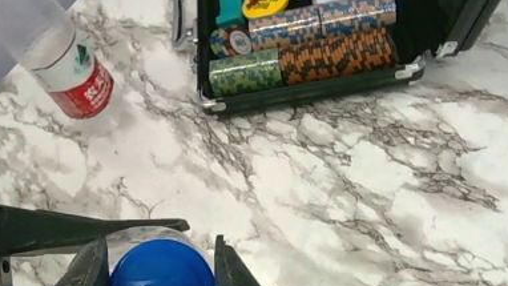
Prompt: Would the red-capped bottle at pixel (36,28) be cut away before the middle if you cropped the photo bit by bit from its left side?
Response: Yes

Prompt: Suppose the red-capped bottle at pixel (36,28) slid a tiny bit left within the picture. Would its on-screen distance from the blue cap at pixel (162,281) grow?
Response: Yes

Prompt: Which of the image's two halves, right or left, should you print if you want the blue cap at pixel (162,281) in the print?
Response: Left

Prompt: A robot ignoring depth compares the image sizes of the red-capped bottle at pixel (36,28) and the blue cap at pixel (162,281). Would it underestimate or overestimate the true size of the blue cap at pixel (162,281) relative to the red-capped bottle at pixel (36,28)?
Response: Overestimate

